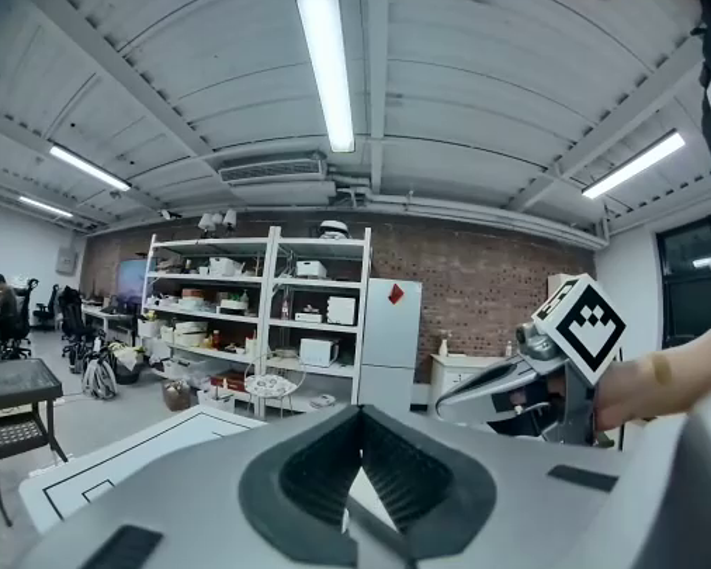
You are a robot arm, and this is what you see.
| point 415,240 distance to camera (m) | 2.68 |
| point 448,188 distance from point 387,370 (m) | 2.38 |
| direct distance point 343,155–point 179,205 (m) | 3.25 |
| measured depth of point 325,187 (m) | 2.29 |
